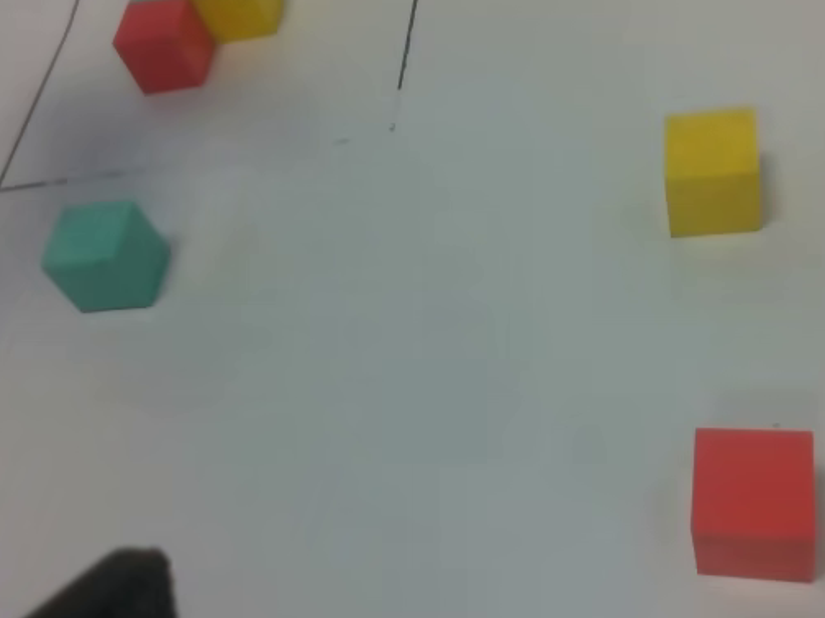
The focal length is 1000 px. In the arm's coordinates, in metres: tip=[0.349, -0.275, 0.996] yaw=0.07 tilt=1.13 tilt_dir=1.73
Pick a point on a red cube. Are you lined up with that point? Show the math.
Red cube: pixel (753, 500)
Where the gripper would land if lowered vertically: below the picture
Offset right in the picture: about 0.056 m
Offset up in the picture: about 0.109 m
Picture right, in the arm's axes = (cos(yaw), sin(yaw)) = (cos(0.07), sin(0.07)) = (0.998, 0.070)
Picture up, in the arm's axes = (-sin(yaw), cos(yaw)) = (-0.070, 0.998)
Move = offset right * picture right + offset up * picture up = 0.056 * (0.998, 0.070) + 0.109 * (-0.070, 0.998) = (0.048, 0.113) m
New position = tip + move = (0.349, -0.275) + (0.048, 0.113) = (0.397, -0.162) m
Length of the move = sqrt(0.048^2 + 0.113^2) = 0.123 m
Lined up (within 0.02 m)? 0.123 >= 0.02, so no
